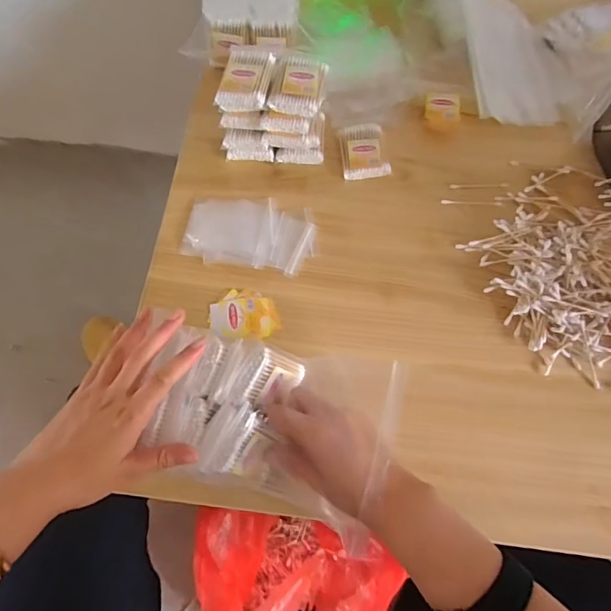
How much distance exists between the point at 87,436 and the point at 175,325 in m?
0.112

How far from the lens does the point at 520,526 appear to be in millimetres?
426

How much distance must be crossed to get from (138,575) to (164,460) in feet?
0.751

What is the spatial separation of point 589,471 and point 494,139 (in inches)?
15.44

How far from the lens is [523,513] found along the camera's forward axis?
43.3 cm

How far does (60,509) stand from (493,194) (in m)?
0.546

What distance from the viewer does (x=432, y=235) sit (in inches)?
20.98

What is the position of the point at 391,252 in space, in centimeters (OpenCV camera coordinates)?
(10.0, -6.3, 52.3)

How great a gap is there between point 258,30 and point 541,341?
0.502 meters

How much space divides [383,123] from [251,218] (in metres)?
0.221

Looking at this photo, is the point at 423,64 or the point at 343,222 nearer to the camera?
the point at 343,222

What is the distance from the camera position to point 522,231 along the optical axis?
512mm

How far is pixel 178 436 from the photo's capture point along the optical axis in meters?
0.387

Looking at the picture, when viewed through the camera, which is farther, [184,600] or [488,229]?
[184,600]

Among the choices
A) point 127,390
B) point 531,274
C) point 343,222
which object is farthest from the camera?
point 343,222

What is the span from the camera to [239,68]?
511mm

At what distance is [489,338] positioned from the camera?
1.612ft

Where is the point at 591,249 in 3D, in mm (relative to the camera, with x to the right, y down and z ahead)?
(320, -63, 505)

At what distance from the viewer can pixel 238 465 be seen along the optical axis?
0.384m

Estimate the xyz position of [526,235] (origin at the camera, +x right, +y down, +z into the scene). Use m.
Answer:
(0.252, -0.079, 0.512)

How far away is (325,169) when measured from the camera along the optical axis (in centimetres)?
55.9

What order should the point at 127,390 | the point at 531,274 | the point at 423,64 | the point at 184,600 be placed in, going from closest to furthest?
the point at 127,390, the point at 531,274, the point at 423,64, the point at 184,600

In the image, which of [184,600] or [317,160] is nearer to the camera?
[317,160]
